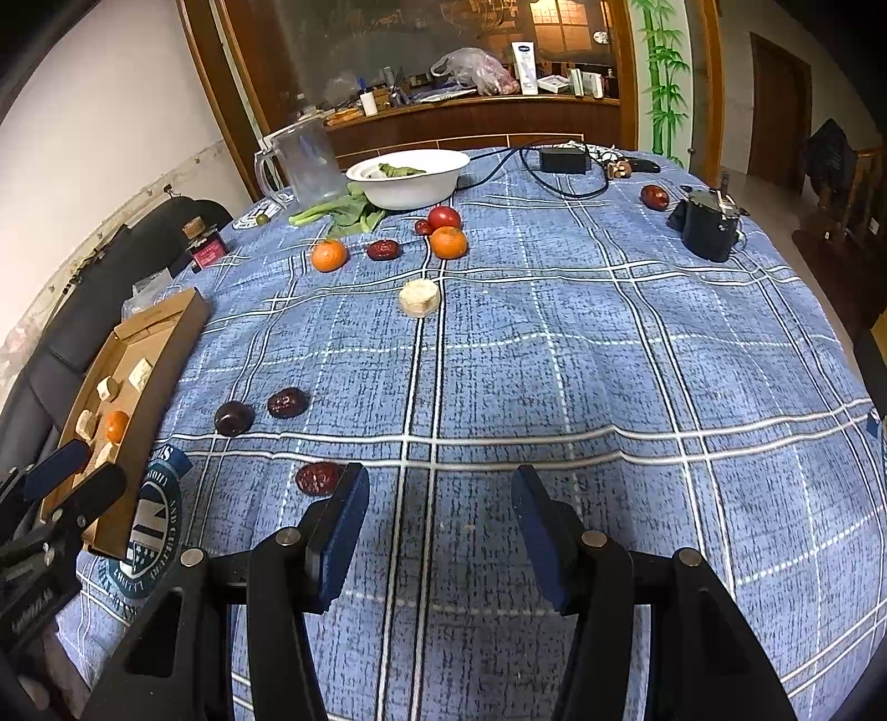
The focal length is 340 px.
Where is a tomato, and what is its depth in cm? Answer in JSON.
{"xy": [444, 217], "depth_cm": 30.8}
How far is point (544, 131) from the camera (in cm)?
67.7
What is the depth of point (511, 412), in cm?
18.4
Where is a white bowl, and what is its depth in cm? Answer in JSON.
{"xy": [411, 178], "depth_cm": 31.2}
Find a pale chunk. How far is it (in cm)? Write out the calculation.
Position in the image: (419, 297)
Endpoints: (399, 301), (440, 295)
Span in pixels = sqrt((440 - 399)**2 + (301 - 295)**2) = 41 px
True span ~ 3.1 cm
Depth = focal length * true span / span in pixels = 340 * 3.1 / 41 = 25.7 cm
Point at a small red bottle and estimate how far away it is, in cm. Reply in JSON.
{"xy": [205, 250], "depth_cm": 40.9}
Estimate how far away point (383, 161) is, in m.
0.39
